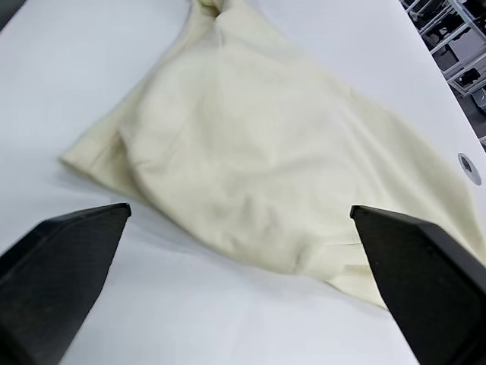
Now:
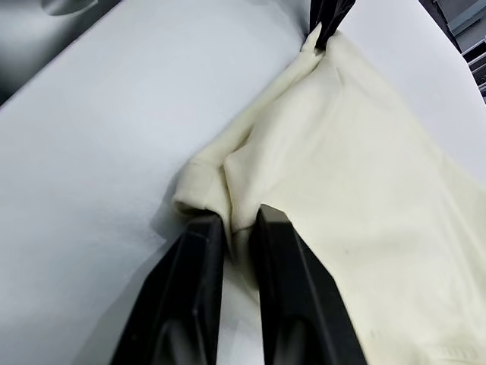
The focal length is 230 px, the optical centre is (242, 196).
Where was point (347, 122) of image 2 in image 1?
[247, 81]
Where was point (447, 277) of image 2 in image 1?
[354, 189]
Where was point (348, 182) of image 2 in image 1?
[250, 128]
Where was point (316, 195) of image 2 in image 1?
[220, 142]
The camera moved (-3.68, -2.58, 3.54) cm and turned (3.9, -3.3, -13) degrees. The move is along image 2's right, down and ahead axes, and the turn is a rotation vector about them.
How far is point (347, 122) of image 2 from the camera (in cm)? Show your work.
In image 1: (247, 81)
Lens distortion: small
With the camera's turn undone = (247, 81) rotated by (-3.9, 3.3, 13) degrees = (283, 105)
Disparity in x = 283 − 347 = -64 px
Pixels from centre = 283 − 242 = 41 px
Depth = (focal length × move right − pixels from centre × move ahead) ÷ disparity = (230 × (-3.68) − 41 × 3.54) ÷ (-64) = (-846.4 − 145.14) ÷ (-64) = -991.54 ÷ (-64) = 15.5 cm
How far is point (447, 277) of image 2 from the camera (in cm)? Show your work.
In image 1: (354, 189)
Lens distortion: small
With the camera's turn undone = (354, 189) rotated by (-3.9, 3.3, 13) degrees = (368, 232)
Disparity in x = 368 − 447 = -79 px
Pixels from centre = 368 − 242 = 126 px
Depth = (focal length × move right − pixels from centre × move ahead) ÷ disparity = (230 × (-3.68) − 126 × 3.54) ÷ (-79) = (-846.4 − 446.04) ÷ (-79) = -1292.44 ÷ (-79) = 16.4 cm
